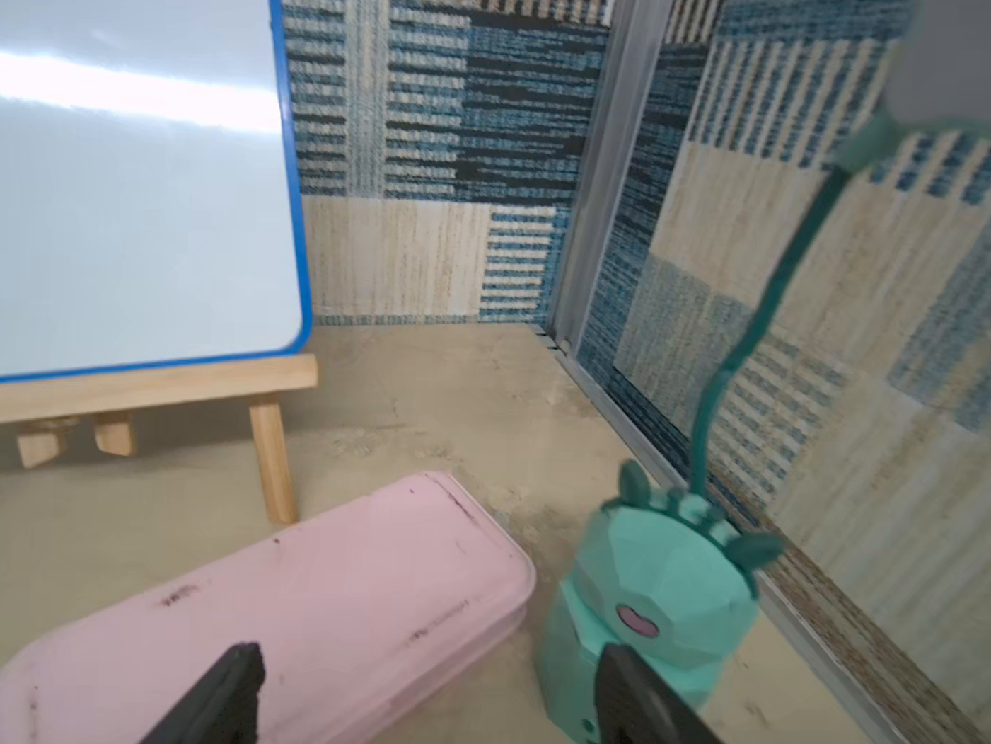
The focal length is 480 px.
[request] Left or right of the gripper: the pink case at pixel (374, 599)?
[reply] left
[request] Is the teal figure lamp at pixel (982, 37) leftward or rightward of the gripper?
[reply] right
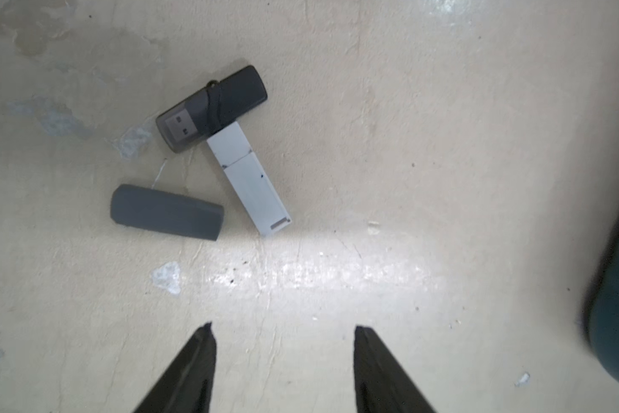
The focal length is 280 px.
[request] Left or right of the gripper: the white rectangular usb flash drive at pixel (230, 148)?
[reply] left
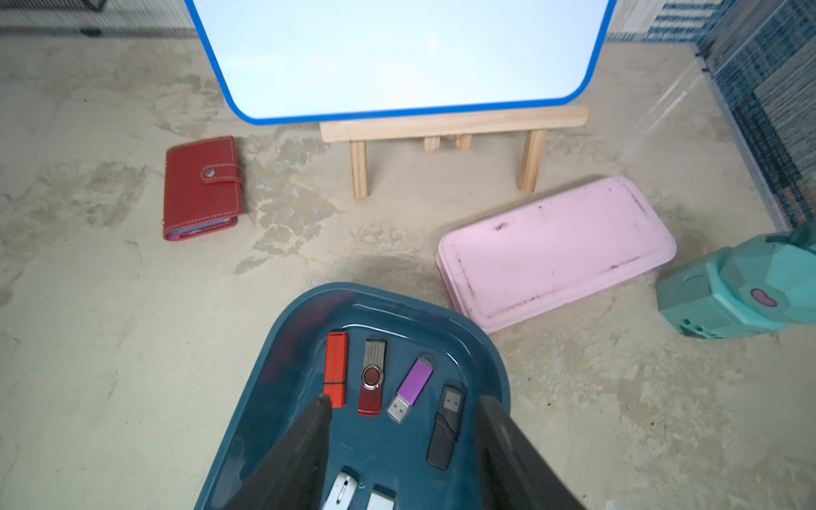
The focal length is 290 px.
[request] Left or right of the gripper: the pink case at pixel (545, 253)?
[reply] right
